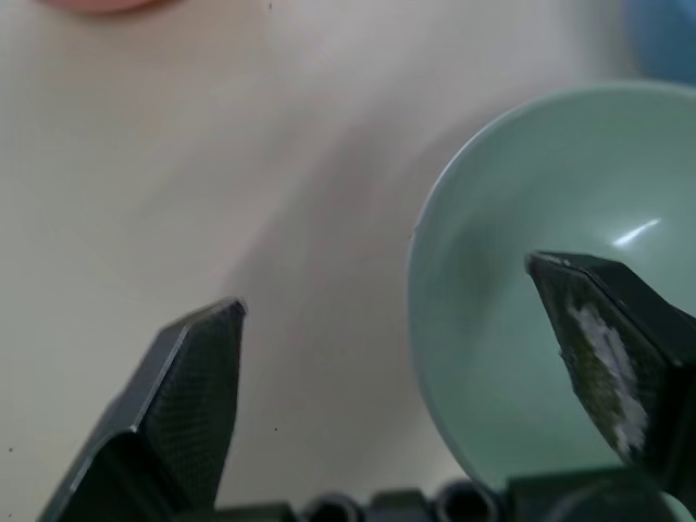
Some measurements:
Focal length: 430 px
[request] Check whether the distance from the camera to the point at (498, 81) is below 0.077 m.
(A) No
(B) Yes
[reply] (A) No
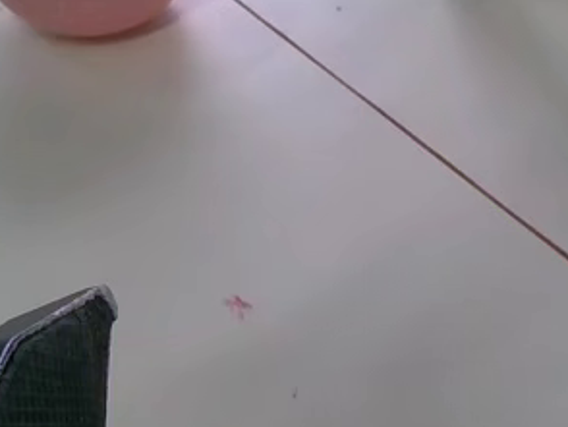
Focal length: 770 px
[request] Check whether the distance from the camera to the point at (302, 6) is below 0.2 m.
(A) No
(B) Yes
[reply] (A) No
